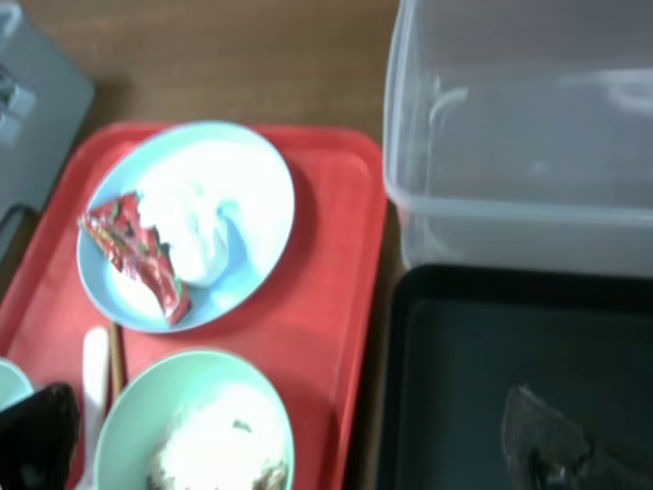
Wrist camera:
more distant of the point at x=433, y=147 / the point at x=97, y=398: the point at x=433, y=147
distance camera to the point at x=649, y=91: 337 mm
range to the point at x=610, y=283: 261 mm
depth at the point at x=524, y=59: 349 mm
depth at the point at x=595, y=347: 275 mm
